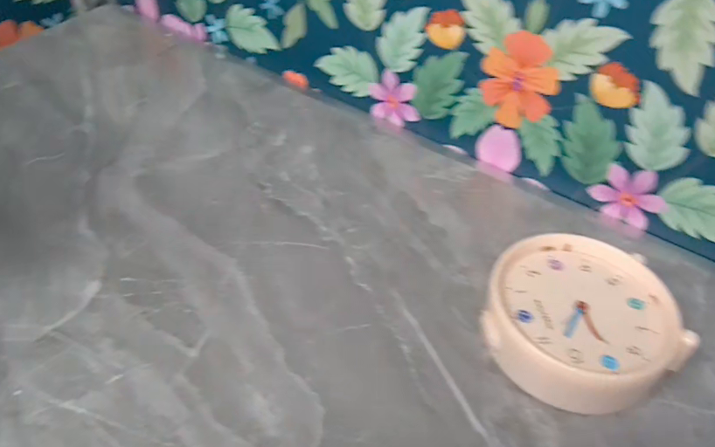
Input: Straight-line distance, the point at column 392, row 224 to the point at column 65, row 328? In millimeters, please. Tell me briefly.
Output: Roughly 265 millimeters in a straight line.
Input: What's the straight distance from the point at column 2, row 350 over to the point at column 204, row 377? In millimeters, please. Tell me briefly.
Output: About 143 millimeters, straight-line.
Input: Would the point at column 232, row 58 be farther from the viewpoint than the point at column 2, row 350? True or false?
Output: true
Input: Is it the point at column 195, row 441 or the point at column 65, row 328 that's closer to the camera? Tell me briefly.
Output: the point at column 195, row 441
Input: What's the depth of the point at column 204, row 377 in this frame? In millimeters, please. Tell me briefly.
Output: Around 381 millimeters.
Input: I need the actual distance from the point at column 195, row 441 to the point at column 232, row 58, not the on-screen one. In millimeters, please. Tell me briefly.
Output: I get 505 millimeters.
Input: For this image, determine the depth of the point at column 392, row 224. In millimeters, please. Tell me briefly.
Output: The point at column 392, row 224 sits about 503 millimeters away.
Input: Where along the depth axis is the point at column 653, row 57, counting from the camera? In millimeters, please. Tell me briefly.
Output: Depth: 469 millimeters.
